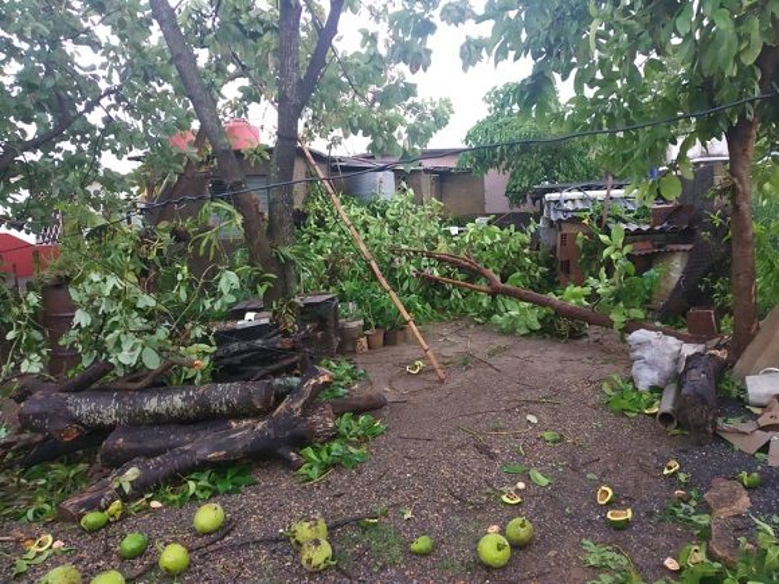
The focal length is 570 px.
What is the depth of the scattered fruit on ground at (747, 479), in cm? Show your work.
Edges: (737, 480), (762, 480)
Real size ≈ 12.6 cm
Size in pixels = 762 - 737 = 25 px
Distance = focal length · real size / size in pixels = 570 · 12.6 / 25 = 287.3 cm
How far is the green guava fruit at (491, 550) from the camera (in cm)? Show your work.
Edges: (493, 532), (493, 568)
Real size ≈ 15.4 cm
Size in pixels = 568 - 532 = 36 px
Distance = focal length · real size / size in pixels = 570 · 15.4 / 36 = 243.8 cm
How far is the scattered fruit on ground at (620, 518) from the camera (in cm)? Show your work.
Edges: (605, 518), (632, 518)
Real size ≈ 12.8 cm
Size in pixels = 632 - 605 = 27 px
Distance = focal length · real size / size in pixels = 570 · 12.8 / 27 = 270.2 cm
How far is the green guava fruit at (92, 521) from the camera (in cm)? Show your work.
Edges: (79, 521), (109, 521)
Real size ≈ 15.5 cm
Size in pixels = 109 - 79 = 30 px
Distance = focal length · real size / size in pixels = 570 · 15.5 / 30 = 294.5 cm
